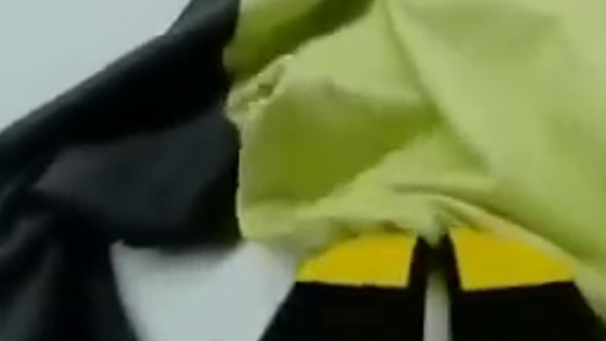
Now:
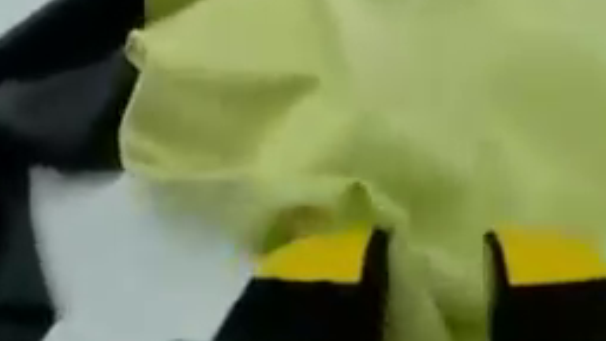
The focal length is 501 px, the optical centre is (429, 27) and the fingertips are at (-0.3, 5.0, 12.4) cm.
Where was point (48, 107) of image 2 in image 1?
[132, 182]
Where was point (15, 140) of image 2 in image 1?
[90, 216]
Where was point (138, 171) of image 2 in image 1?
[258, 238]
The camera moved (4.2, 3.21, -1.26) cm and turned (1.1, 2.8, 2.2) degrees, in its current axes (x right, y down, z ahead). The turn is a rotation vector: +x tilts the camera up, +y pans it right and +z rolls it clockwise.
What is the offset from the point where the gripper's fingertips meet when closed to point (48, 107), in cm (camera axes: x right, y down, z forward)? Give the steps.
Same point in image 1: (132, 182)
Lens distortion: too large to triangulate
Depth ≈ 16.3 cm
Right of the camera ≈ -16.0 cm
Down from the camera ≈ 3.4 cm
From the fingertips = (right, down, depth) - fingertips = (-16.0, 3.4, 16.3) - (-0.3, 5.0, 12.4) = (-15.7, -1.6, 3.9) cm
Between the fingers? no
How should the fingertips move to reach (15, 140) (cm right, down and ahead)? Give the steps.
Same point in image 1: (90, 216)
Lens distortion: too large to triangulate
Depth ≈ 15.2 cm
Right of the camera ≈ -17.4 cm
Down from the camera ≈ 4.8 cm
From the fingertips = (right, down, depth) - fingertips = (-17.4, 4.8, 15.2) - (-0.3, 5.0, 12.4) = (-17.1, -0.2, 2.8) cm
Between the fingers? no
